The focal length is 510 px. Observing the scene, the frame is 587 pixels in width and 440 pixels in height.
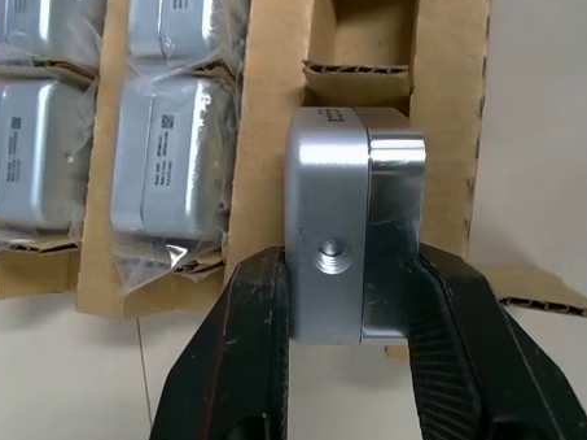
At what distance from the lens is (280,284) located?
0.275ft

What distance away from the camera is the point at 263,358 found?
65 millimetres

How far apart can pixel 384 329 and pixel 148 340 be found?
0.353 ft

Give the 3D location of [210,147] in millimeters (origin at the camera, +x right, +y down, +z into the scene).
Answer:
(-20, -17, 124)

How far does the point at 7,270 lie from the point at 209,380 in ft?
0.358

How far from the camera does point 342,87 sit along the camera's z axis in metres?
0.122

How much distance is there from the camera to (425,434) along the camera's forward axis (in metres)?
0.079

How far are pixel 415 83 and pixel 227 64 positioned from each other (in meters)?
0.046

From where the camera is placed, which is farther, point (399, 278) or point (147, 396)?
point (147, 396)

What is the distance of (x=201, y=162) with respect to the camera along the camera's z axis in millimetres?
122

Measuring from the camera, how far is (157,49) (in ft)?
0.408

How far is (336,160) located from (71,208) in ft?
0.281

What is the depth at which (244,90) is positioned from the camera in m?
0.130

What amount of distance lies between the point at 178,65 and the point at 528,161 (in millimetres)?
102

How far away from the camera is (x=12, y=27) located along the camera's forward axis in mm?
134

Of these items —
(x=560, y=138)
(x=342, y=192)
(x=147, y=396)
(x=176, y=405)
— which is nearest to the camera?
(x=176, y=405)

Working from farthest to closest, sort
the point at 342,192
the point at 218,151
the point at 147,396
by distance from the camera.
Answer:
the point at 147,396
the point at 218,151
the point at 342,192

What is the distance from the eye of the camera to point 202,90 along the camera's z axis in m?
0.122

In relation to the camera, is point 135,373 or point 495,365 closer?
point 495,365

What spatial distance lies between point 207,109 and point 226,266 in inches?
1.57

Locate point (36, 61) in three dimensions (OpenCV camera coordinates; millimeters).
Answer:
(-68, -42, 135)

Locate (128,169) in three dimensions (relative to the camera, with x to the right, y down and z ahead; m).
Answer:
(-0.040, -0.012, 0.123)

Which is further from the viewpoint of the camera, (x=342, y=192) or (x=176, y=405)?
(x=342, y=192)
